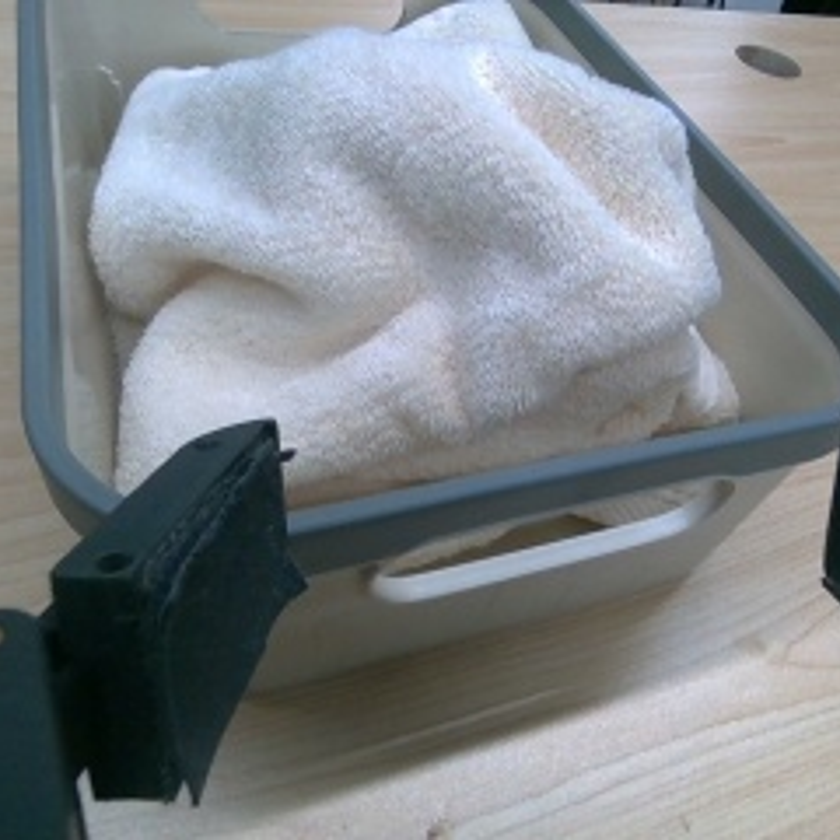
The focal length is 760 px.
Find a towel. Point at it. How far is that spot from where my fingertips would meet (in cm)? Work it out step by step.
Where the fingertips would meet: pixel (548, 463), depth ≈ 11.2 cm
Towel: pixel (400, 243), depth ≈ 18.2 cm
Ahead = object depth - fingertip depth = 18.2 - 11.2 = 7.0 cm
Right of the fingertips ≈ -2.9 cm
Down from the fingertips ≈ -4.9 cm
Distance = √(ahead² + right² + down²) = √(7.0² + (-2.9)² + (-4.9)²) = 9.0 cm
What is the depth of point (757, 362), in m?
0.23
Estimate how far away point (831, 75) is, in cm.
54.9
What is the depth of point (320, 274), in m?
0.18
